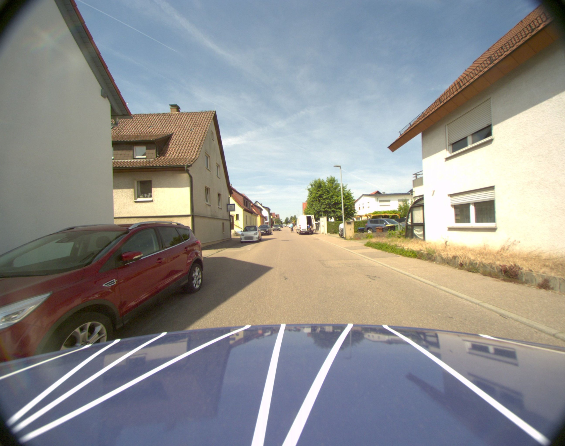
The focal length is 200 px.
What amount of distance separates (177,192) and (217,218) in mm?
5224

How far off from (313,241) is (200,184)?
34.7 feet

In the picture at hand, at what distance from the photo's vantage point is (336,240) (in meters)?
17.5

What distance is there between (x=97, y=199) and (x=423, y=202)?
1331 cm

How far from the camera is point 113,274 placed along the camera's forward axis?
2.54 metres

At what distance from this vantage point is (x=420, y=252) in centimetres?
767

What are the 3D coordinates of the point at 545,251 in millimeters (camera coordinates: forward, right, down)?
(4832, 6370, 644)

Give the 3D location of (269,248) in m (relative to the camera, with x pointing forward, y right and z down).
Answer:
(13.71, -0.95, 1.59)

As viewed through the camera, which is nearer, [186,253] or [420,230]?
[186,253]

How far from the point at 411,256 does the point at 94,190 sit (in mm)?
11307

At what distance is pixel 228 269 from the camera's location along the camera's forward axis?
7808 mm

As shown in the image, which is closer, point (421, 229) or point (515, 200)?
point (515, 200)

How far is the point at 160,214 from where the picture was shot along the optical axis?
12021mm

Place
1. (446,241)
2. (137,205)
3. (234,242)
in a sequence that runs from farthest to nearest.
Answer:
1. (234,242)
2. (137,205)
3. (446,241)

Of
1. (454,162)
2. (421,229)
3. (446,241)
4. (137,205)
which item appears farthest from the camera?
(137,205)

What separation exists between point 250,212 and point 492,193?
98.0ft

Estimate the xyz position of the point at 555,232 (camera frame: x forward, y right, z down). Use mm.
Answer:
(4630, 6354, 162)

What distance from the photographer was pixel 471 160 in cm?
664

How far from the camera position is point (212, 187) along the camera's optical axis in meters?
16.1

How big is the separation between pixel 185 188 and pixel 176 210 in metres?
1.41

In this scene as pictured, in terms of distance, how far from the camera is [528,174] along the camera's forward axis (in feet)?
16.8

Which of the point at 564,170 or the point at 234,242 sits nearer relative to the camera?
the point at 564,170

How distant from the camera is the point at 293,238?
22.2 metres
